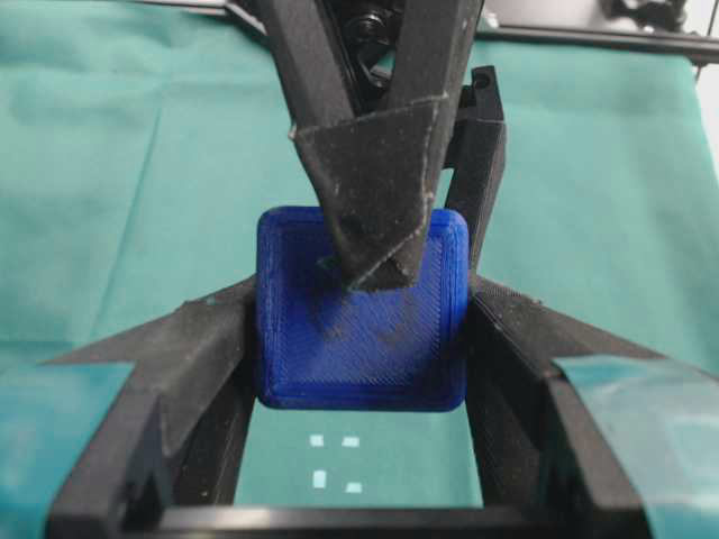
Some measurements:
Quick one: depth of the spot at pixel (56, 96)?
60.3 centimetres
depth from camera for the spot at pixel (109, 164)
55.8 centimetres
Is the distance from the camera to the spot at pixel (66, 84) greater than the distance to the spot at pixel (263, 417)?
yes
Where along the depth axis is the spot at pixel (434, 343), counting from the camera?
13.6 centimetres
